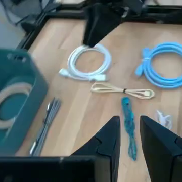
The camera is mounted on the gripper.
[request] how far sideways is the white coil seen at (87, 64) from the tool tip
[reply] 9.5 cm left
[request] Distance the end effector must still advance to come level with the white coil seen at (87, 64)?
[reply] 42.2 cm
